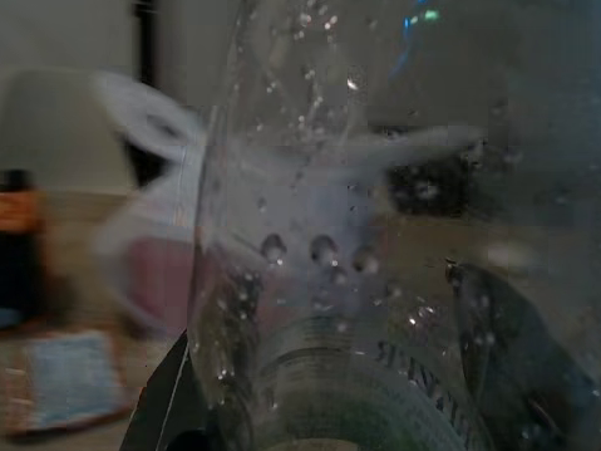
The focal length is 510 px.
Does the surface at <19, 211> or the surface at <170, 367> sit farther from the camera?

the surface at <19, 211>

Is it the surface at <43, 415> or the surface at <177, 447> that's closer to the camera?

the surface at <177, 447>

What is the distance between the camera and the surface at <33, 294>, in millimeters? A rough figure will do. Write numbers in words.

three hundred sixty-five millimetres

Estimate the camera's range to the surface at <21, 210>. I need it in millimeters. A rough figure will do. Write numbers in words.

three hundred fifty-one millimetres

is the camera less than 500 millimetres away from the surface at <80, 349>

yes

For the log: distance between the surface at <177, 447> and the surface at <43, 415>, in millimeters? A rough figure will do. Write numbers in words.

two hundred seventy millimetres

